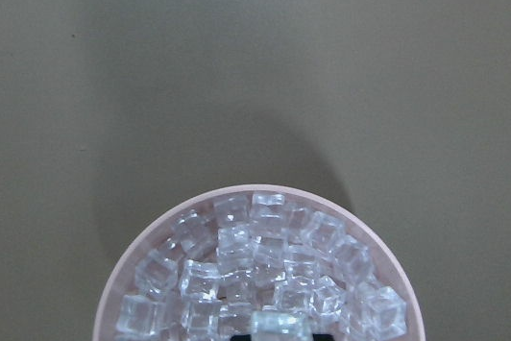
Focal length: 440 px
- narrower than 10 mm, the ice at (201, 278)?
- nope
